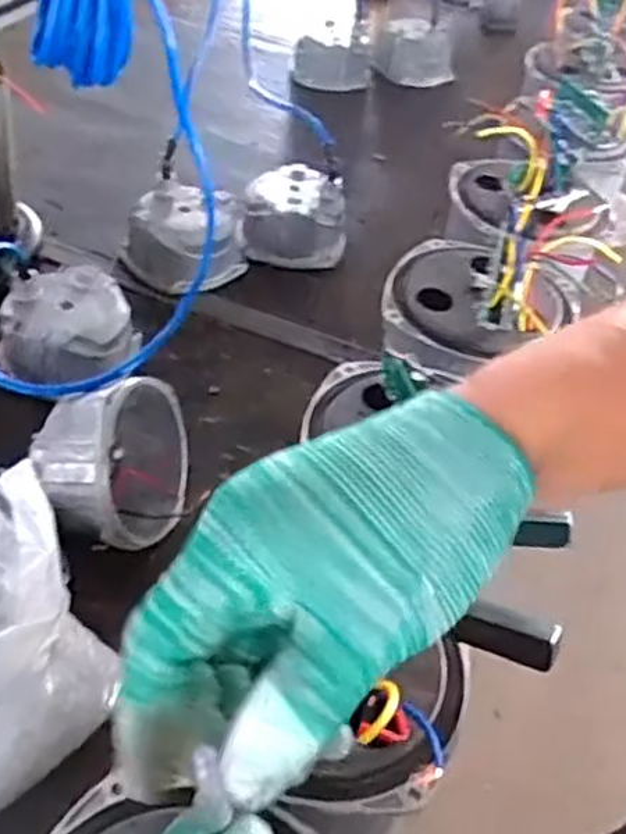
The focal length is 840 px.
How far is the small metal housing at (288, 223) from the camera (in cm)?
102.2
